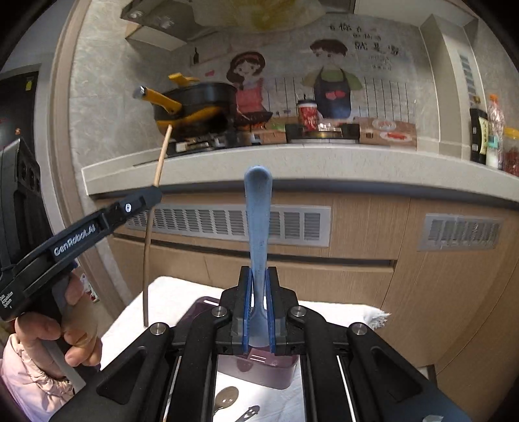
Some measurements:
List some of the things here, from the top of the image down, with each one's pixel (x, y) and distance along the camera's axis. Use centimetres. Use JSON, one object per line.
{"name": "red can", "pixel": [307, 112], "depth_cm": 69.1}
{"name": "gas stove", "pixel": [228, 139], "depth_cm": 70.1}
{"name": "purple plastic basket", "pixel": [260, 366], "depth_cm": 20.9}

